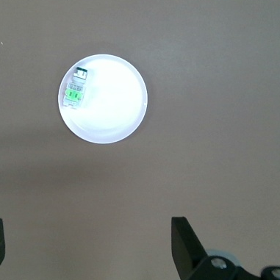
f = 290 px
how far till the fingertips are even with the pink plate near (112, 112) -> The forward offset of the pink plate near (112, 112) from the gripper's fingertips along the gripper's axis is 17.6 in.
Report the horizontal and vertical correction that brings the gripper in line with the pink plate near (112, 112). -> You point straight at the pink plate near (112, 112) after moving 1.1 in right and 0.9 in up.
